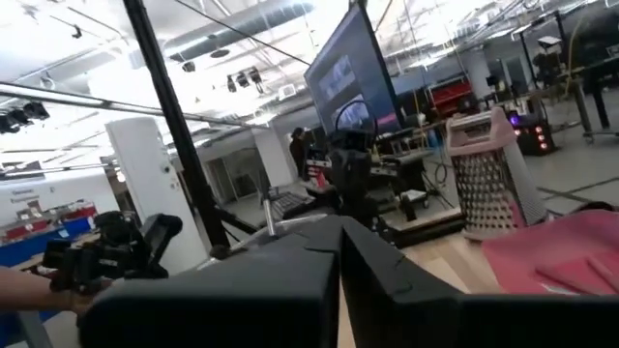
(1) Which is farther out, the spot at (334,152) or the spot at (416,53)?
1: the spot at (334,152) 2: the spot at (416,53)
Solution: 2
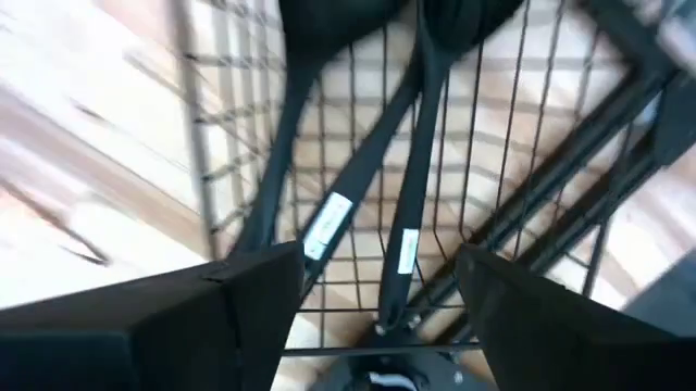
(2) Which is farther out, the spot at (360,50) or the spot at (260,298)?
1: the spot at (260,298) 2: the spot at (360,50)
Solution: 2
